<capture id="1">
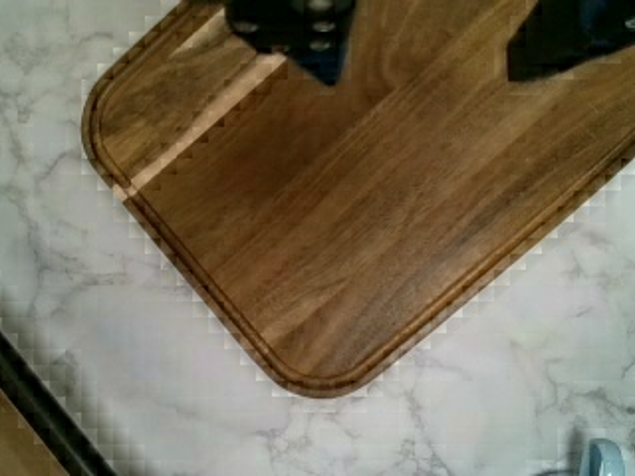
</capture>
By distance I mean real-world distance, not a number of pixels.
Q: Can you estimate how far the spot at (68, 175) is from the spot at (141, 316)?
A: 12.8 centimetres
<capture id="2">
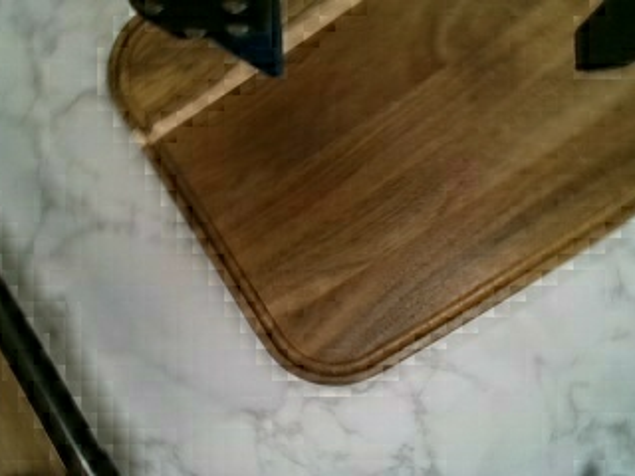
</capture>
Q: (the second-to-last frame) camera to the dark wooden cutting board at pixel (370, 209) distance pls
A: 45.1 centimetres
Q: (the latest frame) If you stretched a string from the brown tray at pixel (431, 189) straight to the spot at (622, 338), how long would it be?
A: 15.7 centimetres
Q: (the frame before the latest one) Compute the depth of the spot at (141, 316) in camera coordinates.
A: 47.3 centimetres
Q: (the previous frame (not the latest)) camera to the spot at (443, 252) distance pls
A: 44.4 centimetres
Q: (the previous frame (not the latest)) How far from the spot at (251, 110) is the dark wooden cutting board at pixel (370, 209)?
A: 11.9 centimetres
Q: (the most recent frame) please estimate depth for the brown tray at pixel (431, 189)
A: 41.4 centimetres
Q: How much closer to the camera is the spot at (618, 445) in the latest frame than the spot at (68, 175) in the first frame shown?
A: 8.5 centimetres
